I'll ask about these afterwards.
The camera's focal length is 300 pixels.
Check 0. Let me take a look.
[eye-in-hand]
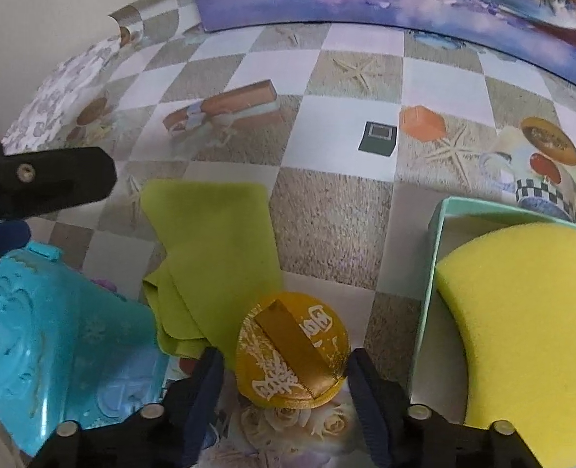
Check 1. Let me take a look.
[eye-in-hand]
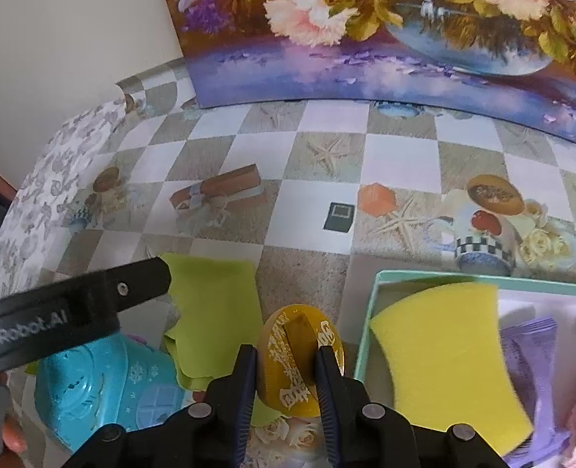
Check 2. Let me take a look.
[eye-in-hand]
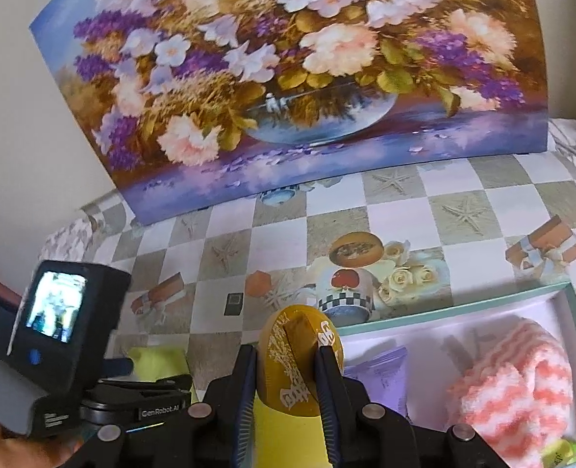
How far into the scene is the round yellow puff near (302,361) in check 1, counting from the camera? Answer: About 11.2 centimetres.
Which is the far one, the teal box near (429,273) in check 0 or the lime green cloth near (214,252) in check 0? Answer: My answer is the lime green cloth.
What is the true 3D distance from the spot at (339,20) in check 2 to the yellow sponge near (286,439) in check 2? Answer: I'd say 35.9 centimetres.
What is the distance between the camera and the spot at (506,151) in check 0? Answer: Approximately 14.9 centimetres.
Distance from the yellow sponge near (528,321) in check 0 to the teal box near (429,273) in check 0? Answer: Just about 4.4 centimetres.
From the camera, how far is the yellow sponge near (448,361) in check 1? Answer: Around 12.0 centimetres.
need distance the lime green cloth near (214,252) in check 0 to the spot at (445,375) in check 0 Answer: Best guess: 12.9 centimetres.
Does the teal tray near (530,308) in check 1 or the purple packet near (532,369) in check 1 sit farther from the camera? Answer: The teal tray is further.
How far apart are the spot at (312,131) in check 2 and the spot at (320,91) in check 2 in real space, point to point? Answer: Best guess: 4.8 centimetres.
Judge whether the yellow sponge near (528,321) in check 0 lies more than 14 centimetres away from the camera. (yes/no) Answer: No.
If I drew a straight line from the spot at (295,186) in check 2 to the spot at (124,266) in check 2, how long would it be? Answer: About 28.5 centimetres apart.
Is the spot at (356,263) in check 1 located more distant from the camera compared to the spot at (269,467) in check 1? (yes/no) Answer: Yes.
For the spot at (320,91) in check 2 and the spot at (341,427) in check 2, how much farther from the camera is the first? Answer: The spot at (320,91) in check 2 is 22.2 centimetres farther back.
